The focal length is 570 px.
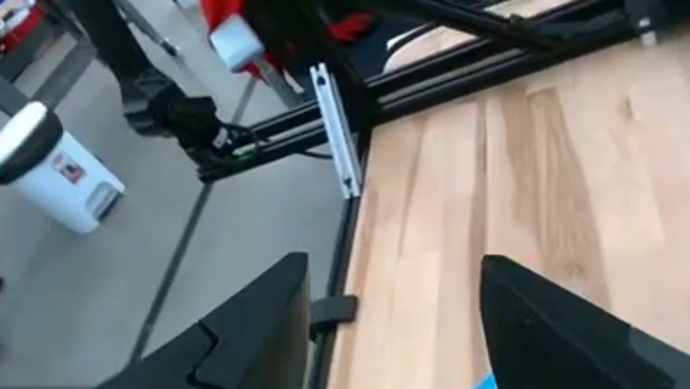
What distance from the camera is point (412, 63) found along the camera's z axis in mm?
684

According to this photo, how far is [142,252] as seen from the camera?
102.86 inches

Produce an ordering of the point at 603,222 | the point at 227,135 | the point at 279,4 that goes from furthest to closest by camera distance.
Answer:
the point at 227,135 → the point at 279,4 → the point at 603,222

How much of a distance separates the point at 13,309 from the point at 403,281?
307.0cm

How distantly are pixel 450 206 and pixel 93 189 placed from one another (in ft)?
8.997

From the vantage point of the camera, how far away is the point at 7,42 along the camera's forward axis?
359.9 cm

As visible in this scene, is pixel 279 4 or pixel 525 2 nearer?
pixel 279 4

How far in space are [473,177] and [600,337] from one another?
0.484 meters

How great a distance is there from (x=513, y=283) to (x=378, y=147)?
0.572 meters

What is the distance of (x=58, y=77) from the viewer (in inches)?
143.95

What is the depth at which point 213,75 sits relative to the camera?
3526 mm

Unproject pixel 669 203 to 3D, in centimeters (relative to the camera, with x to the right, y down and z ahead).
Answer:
(24.2, 0.6, 42.1)

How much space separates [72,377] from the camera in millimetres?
2265

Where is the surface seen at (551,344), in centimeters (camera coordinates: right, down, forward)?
(2.8, 2.0, 7.6)

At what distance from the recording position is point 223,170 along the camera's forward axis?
798 mm

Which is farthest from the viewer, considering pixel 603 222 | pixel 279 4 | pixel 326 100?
pixel 326 100

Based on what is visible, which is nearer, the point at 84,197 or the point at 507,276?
the point at 507,276

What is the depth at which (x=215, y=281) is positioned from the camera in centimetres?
217.2

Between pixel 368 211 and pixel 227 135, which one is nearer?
pixel 368 211

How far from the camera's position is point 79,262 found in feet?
9.412

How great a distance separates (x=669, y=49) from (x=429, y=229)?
27.5cm

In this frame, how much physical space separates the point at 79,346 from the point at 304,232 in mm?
1136

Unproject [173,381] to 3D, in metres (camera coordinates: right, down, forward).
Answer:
(-0.018, 0.020, 0.061)
